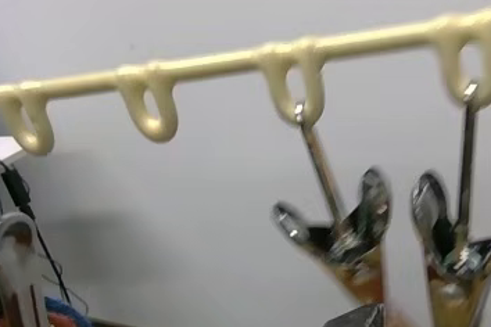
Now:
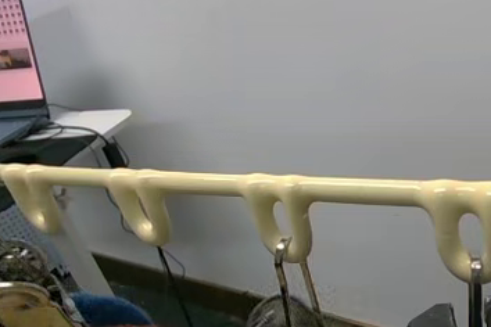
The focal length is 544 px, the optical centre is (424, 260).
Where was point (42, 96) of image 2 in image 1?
out of view
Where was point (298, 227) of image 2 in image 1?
moved
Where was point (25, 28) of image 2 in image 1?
out of view
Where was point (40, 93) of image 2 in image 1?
out of view
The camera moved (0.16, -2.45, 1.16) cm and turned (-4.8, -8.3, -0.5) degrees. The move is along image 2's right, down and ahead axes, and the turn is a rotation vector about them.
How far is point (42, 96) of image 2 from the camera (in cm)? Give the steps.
In image 1: out of view, so can't triangulate
Depth by eye ≈ 99.3 cm
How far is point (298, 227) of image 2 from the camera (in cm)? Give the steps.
In image 1: it moved, so can't triangulate
Depth by eye ≈ 12.8 cm
